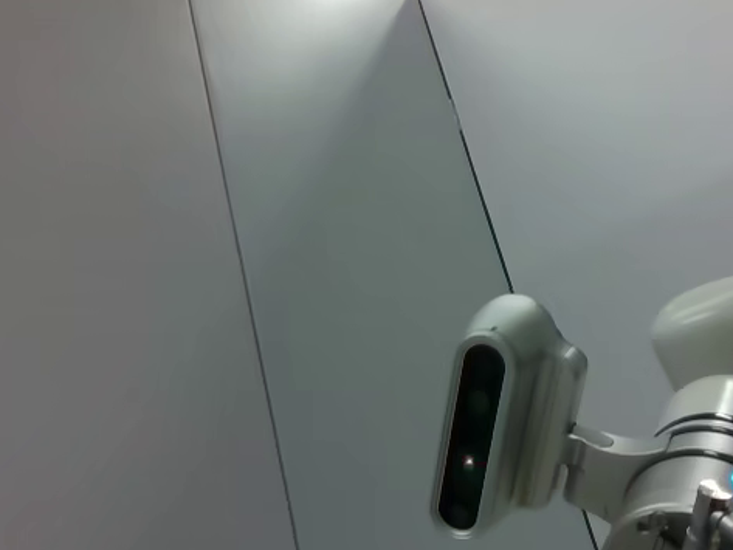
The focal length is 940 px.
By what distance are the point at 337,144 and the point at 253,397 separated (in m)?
0.313

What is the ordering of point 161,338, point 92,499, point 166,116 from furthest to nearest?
1. point 166,116
2. point 161,338
3. point 92,499

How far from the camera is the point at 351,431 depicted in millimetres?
717

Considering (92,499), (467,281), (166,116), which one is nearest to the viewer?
(92,499)

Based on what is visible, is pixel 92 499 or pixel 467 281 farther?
pixel 467 281

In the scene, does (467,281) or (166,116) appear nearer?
(166,116)

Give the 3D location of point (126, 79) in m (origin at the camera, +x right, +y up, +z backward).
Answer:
(-0.179, 0.146, -0.709)

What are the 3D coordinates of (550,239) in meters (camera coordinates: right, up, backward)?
(0.191, 0.037, -0.992)

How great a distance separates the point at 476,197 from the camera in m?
1.042

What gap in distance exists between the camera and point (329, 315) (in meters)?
0.761

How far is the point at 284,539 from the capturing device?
0.618 meters

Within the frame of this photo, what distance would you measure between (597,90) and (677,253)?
0.643 ft

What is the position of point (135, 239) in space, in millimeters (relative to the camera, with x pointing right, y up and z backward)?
(-158, 24, -642)

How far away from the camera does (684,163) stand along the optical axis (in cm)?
91.6

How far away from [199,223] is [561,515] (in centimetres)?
43.8

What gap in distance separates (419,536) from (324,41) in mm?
500

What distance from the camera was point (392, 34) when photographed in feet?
3.501

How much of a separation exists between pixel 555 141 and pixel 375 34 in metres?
0.225

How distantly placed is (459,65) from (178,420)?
0.652m

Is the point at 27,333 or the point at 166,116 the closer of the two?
the point at 27,333

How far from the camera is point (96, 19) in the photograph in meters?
0.714

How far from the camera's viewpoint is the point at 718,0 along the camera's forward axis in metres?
0.926

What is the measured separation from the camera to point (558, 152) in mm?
1005
